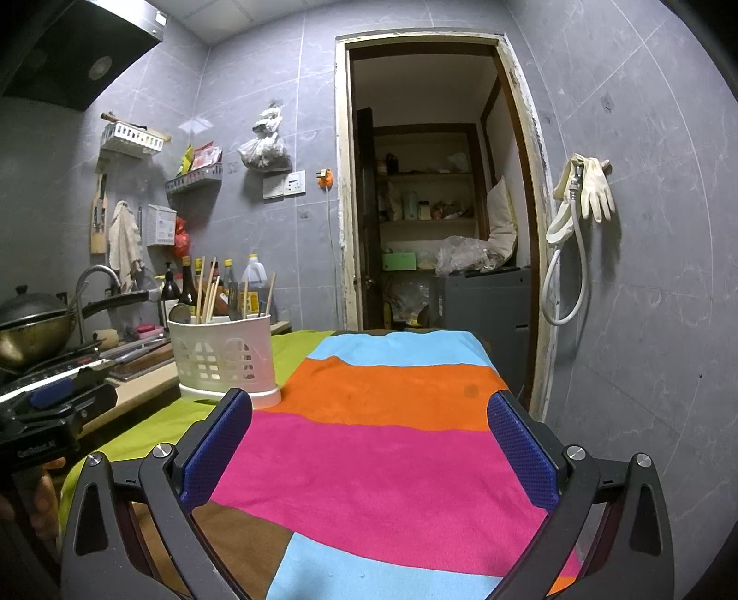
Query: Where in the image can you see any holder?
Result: (222,358)
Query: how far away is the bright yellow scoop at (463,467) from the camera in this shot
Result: I'd need a view that shows the bright yellow scoop, and this one doesn't.
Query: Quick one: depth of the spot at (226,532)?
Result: 5.4 in
